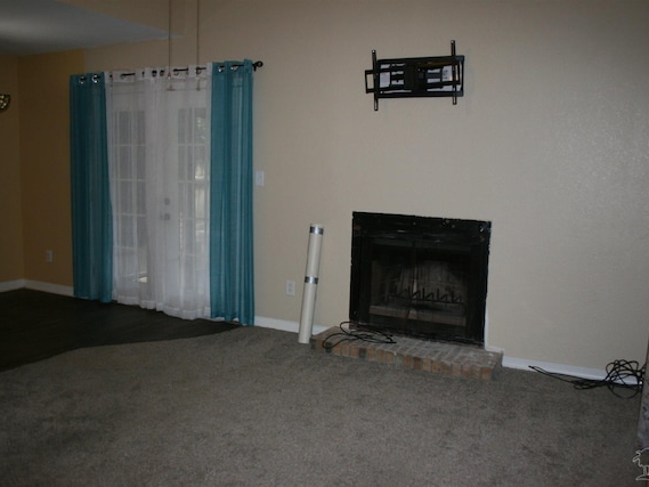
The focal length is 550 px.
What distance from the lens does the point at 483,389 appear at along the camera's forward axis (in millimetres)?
3140

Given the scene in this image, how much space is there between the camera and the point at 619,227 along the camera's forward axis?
3.25m

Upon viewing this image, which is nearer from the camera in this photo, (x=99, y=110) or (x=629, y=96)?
(x=629, y=96)

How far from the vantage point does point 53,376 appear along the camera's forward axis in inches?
126

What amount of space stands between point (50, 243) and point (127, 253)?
3.65ft

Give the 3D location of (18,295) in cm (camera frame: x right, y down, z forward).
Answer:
(-289, 50, 525)

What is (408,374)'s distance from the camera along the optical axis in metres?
3.35

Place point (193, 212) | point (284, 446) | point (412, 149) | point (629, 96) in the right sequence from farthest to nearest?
point (193, 212)
point (412, 149)
point (629, 96)
point (284, 446)

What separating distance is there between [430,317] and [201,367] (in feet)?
5.13

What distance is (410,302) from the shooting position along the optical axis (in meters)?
3.87

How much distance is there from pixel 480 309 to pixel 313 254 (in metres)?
1.22

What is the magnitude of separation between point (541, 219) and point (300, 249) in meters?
1.75

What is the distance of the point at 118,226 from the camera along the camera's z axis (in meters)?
4.87

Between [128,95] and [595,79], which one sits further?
[128,95]

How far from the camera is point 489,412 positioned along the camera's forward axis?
2.84 metres

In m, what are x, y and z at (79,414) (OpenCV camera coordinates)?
(-1.21, 0.84, 2.73)

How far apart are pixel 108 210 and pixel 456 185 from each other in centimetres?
303

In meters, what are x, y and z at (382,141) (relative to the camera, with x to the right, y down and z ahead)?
(0.41, -0.71, 3.84)

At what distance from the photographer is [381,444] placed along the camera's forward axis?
2493 millimetres

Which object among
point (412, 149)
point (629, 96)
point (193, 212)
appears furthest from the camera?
point (193, 212)

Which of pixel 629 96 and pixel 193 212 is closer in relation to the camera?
pixel 629 96

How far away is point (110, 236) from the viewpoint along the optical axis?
4.89 m

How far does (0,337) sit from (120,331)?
0.80 metres
